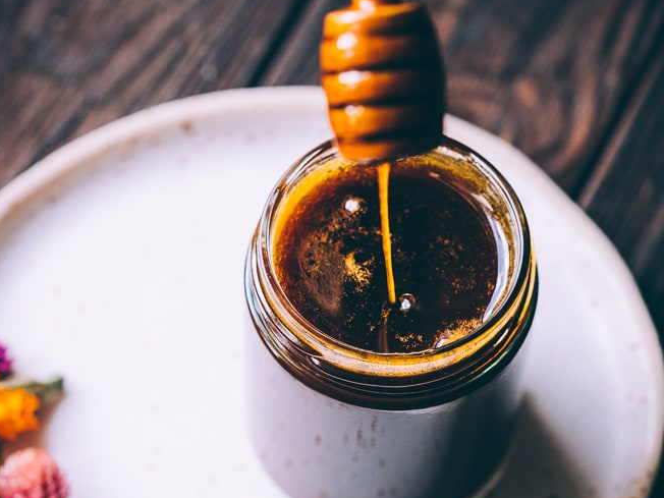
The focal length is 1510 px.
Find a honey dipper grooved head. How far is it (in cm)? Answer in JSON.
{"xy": [383, 80], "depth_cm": 29.3}
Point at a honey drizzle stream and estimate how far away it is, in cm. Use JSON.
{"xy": [386, 227], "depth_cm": 34.8}
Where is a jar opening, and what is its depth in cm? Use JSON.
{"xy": [432, 265], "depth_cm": 34.8}
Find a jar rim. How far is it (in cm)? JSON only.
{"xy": [407, 364], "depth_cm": 33.5}
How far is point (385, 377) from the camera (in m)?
0.335
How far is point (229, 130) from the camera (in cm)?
43.3
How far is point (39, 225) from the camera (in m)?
0.428
